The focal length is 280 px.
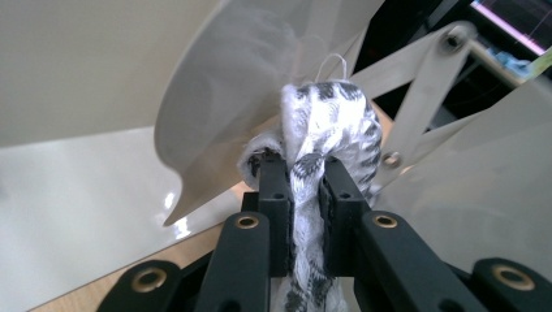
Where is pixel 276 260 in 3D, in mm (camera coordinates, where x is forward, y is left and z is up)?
(77, 0, -28)

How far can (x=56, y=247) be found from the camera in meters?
0.131

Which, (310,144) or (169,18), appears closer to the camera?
(310,144)

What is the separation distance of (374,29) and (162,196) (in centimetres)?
196.8

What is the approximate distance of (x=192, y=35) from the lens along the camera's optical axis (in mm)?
162

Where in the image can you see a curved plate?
(215, 98)

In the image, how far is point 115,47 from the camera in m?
0.141

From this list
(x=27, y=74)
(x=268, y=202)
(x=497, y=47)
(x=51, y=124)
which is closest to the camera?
(x=268, y=202)

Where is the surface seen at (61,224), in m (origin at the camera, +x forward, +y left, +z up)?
(0.137, 0.105, -0.034)

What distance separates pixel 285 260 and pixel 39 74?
0.140m

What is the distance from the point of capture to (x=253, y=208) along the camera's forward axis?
8.7cm

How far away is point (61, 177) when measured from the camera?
15.1cm

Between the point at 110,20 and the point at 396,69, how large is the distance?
0.132 meters

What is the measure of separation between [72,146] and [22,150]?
2.2 centimetres

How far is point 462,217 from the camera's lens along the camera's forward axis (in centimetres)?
14.4

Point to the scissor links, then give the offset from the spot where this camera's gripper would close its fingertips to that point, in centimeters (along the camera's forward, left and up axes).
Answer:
[422, 83], offset (0.7, -5.3, 3.7)

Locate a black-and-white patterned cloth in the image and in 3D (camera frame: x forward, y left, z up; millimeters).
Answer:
(330, 117), at (94, -18, 13)

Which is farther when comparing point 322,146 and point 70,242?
point 70,242

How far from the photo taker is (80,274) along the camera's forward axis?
5.07 inches

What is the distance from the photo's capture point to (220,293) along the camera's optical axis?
1.92 inches
